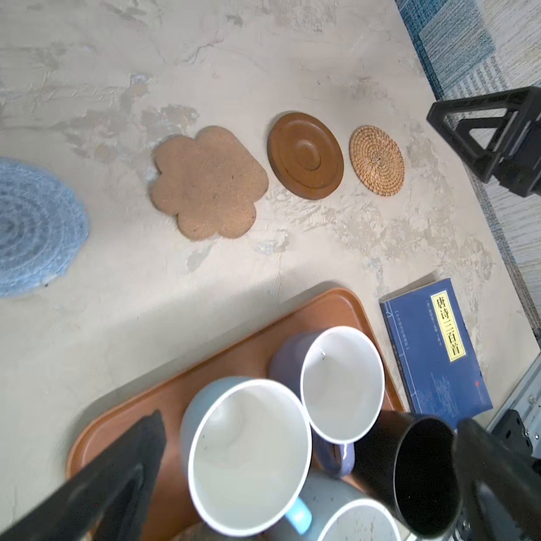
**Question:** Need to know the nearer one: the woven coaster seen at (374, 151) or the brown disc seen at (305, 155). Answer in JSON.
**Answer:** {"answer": "brown disc"}

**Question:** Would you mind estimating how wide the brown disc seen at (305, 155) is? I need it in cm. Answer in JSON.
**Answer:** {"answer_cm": 10.6}

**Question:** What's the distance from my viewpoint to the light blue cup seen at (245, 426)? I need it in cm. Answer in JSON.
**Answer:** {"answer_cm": 27.0}

